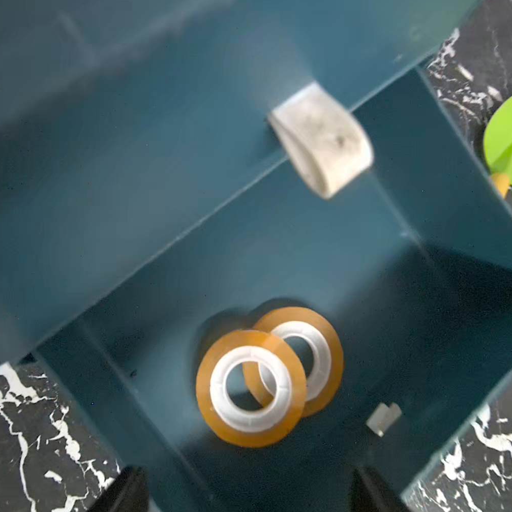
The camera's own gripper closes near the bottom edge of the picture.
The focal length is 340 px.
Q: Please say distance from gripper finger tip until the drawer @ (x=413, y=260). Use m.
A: 0.182 meters
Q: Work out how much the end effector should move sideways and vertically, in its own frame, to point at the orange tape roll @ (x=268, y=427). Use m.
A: right: 0.009 meters and down: 0.066 meters
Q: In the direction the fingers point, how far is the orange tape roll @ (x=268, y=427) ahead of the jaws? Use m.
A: 0.080 meters
